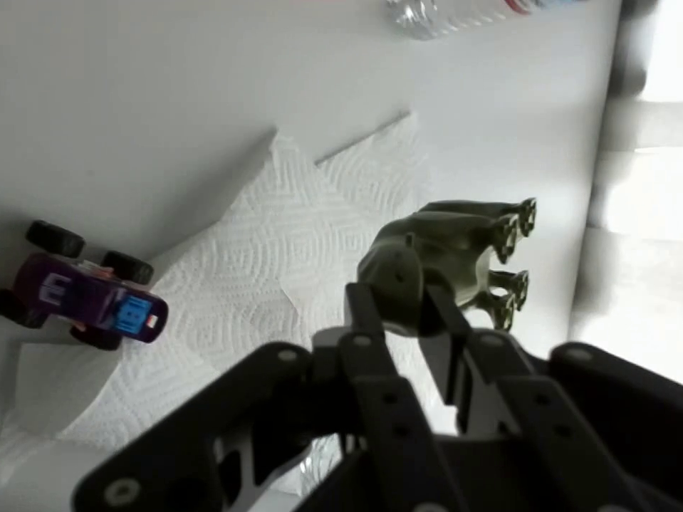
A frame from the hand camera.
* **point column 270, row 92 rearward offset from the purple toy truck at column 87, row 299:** 8.6 centimeters
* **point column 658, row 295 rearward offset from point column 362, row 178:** 15.3 centimeters
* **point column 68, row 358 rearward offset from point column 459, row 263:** 10.2 centimeters
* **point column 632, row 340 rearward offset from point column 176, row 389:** 26.5 centimeters
